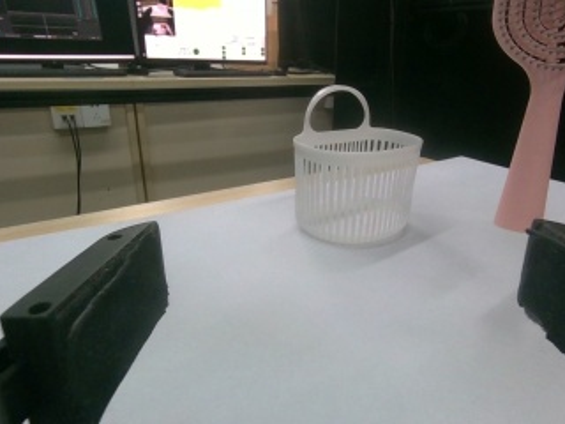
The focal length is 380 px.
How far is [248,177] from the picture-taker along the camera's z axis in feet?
5.577

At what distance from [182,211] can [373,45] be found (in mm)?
1250

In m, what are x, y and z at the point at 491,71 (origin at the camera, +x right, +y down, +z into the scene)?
(0.609, -0.409, 1.075)

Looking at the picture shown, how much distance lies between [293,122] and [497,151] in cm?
86.9

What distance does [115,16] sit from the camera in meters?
1.568

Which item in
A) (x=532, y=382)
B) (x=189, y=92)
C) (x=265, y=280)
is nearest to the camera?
(x=532, y=382)

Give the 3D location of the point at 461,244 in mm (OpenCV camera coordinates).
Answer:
(179, 33, 371)

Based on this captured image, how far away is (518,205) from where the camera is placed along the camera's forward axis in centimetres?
25.3

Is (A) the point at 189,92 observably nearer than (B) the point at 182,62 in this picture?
Yes

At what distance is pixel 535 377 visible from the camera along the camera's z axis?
0.716ft

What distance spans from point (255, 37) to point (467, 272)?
1794 mm

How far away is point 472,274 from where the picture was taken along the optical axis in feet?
1.055

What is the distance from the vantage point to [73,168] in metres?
1.342

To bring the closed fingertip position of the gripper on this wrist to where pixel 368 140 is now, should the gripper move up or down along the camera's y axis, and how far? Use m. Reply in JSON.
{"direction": "up", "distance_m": 0.089}

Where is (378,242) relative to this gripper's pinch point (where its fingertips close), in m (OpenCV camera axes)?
(0.079, 0.023, 0.260)

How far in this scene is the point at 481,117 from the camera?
113.4 cm

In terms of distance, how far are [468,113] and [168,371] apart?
1223mm

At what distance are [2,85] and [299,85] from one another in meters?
1.012

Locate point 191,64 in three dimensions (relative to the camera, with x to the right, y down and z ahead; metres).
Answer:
(-0.409, -0.668, 1.759)

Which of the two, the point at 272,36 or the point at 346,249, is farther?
the point at 272,36

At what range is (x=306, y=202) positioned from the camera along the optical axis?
370 millimetres

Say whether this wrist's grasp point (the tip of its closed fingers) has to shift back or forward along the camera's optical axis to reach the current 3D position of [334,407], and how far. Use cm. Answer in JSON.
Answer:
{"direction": "forward", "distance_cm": 8.9}

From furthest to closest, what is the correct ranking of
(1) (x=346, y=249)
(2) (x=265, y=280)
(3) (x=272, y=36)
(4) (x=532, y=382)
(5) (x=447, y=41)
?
1. (3) (x=272, y=36)
2. (5) (x=447, y=41)
3. (1) (x=346, y=249)
4. (2) (x=265, y=280)
5. (4) (x=532, y=382)

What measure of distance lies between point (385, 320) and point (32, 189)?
1376mm

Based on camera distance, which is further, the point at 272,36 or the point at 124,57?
the point at 272,36

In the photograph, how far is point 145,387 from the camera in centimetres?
21.5

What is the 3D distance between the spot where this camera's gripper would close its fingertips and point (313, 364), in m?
0.144
